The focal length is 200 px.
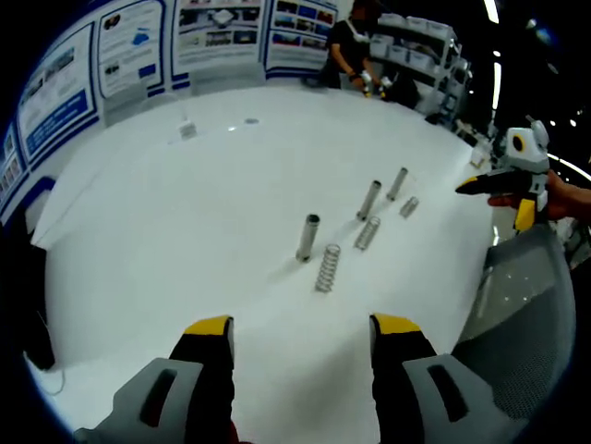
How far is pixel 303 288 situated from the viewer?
181 mm

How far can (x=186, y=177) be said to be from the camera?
0.272 meters

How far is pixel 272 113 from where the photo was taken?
0.517 meters

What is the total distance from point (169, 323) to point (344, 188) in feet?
0.952

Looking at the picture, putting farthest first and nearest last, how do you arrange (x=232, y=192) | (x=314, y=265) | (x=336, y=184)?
(x=336, y=184) > (x=232, y=192) > (x=314, y=265)

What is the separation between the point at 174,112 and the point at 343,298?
0.791 metres

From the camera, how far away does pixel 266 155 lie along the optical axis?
1.095ft

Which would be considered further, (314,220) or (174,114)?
(174,114)

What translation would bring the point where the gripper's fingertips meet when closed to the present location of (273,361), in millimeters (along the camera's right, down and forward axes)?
(-24, 52, 17)

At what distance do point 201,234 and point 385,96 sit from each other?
5.476 feet

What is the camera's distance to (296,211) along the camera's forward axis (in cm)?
24.9

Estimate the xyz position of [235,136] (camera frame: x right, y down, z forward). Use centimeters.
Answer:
(-13.7, -19.7, 38.3)

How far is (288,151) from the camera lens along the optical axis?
0.353 meters

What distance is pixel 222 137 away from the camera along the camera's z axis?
0.376 metres

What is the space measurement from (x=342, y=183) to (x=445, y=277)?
0.213 metres

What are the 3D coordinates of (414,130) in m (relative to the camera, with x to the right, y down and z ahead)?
(0.519, -0.429, 0.692)

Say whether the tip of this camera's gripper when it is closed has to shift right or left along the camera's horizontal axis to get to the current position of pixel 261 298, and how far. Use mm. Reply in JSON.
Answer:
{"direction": "left", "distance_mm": 37}

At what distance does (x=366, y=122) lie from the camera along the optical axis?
592 millimetres

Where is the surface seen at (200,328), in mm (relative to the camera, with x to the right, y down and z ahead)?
(-48, 51, 79)

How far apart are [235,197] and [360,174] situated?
0.716ft

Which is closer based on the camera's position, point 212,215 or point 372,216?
point 212,215

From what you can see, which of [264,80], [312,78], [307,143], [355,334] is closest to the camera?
[355,334]

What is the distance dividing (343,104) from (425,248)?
2.626 feet

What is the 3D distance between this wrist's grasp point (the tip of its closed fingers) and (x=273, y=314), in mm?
55

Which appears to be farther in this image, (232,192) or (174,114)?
(174,114)

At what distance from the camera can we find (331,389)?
4.68 inches

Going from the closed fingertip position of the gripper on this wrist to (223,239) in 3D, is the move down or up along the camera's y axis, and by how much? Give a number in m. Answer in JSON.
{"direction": "up", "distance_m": 0.045}
